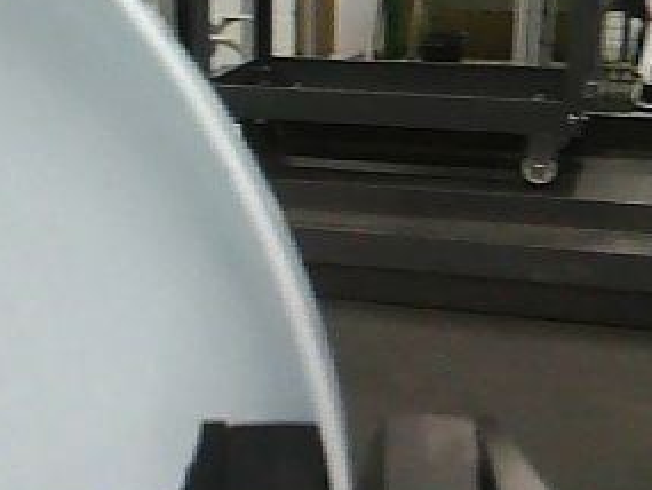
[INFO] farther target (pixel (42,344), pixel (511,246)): pixel (511,246)
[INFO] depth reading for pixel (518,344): 100 cm
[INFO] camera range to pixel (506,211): 115 cm
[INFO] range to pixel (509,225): 110 cm
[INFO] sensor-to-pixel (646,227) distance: 110 cm
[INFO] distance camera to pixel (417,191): 121 cm
